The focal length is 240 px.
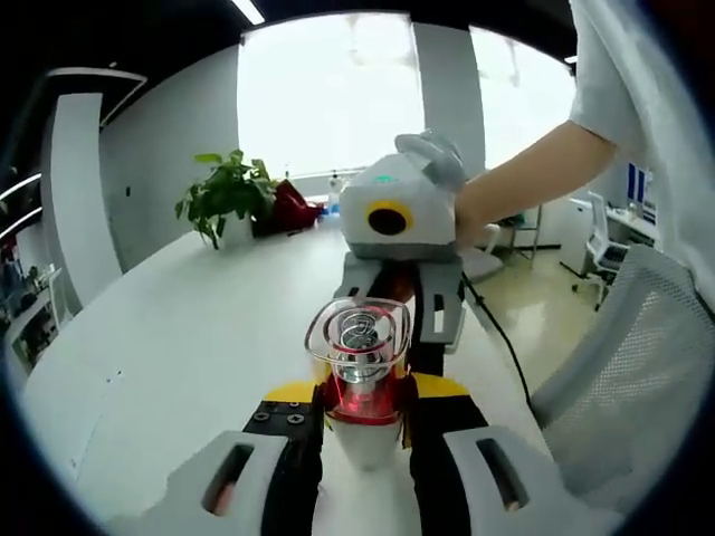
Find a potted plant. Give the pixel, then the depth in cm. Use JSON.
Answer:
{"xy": [222, 201], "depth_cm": 62.1}

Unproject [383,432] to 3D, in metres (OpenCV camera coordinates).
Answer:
(0.010, 0.080, 0.094)

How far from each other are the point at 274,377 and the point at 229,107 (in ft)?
8.361

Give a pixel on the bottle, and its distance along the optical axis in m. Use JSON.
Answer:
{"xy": [361, 374], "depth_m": 0.083}

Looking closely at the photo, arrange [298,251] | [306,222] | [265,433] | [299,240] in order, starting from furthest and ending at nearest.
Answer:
[306,222]
[299,240]
[298,251]
[265,433]

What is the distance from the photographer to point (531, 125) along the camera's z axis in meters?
1.833

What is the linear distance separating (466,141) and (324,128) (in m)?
1.384

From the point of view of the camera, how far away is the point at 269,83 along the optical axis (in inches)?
64.65

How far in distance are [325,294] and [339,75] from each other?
2243 millimetres

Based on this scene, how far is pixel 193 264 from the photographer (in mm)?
630

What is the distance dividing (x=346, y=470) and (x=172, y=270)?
0.772 m

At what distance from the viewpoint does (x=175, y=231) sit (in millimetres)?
2092

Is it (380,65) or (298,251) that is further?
(380,65)

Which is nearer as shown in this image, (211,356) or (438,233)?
(438,233)

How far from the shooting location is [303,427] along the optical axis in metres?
0.067

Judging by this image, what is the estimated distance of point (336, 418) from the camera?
9.3 cm

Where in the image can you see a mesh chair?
(626, 369)

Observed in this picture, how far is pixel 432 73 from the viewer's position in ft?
5.366

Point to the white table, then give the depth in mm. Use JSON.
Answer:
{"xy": [168, 335], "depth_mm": 314}

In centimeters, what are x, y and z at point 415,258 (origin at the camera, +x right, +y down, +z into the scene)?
(3.7, -0.6, 16.6)

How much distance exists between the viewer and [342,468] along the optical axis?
15.3 cm
